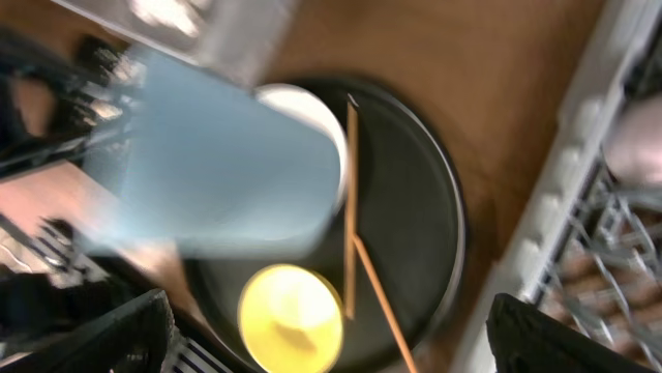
Is the yellow bowl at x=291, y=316 sitting left or right of the fingertips? Reply in plain English.

Compared with the jaws, the yellow bowl is off to the left.

lateral delta fingertips to the dishwasher rack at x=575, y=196
Reply in plain English.

Seen from the wrist camera, the dishwasher rack is offset from the fingertips by 189 millimetres right.

Lateral offset, tool tip to the thin wooden chopstick at x=359, y=245? Reply in plain English.

The sideways correction needed to align the end effector with the thin wooden chopstick at x=359, y=245 is 34 millimetres right.

Depth reading at the thin wooden chopstick at x=359, y=245? Reply in plain English.

The camera is separated from the thin wooden chopstick at x=359, y=245 by 379 millimetres.

